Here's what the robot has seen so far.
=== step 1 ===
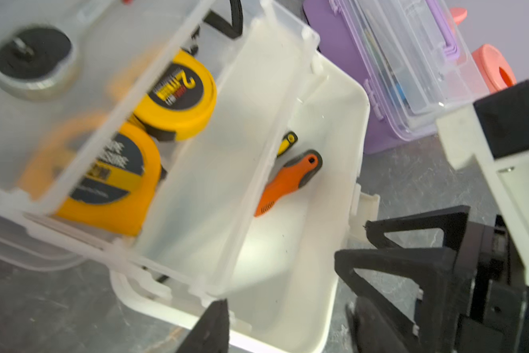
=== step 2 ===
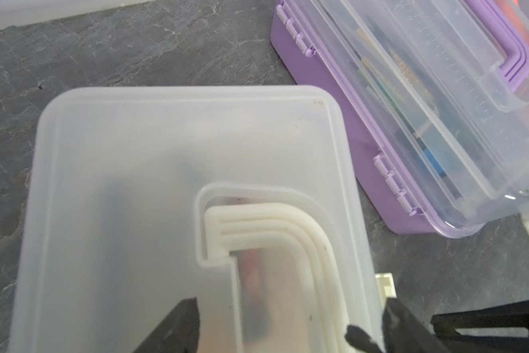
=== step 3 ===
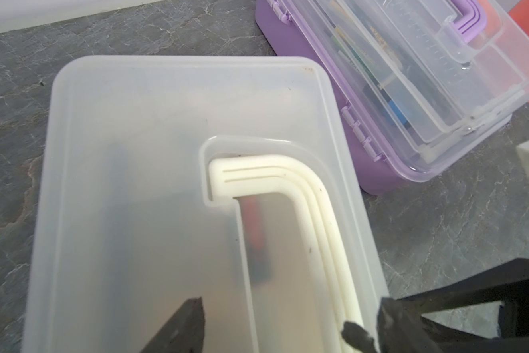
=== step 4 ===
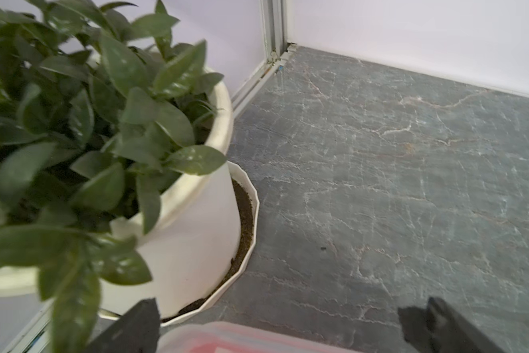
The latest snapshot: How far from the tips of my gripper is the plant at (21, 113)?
11.5 centimeters
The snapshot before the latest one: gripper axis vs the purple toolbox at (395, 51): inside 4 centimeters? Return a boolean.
false
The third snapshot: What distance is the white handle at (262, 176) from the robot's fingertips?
5.5 centimeters
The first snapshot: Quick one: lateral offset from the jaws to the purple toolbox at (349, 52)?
right by 8.8 centimeters
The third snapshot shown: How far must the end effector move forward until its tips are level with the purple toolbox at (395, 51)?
15.5 centimeters
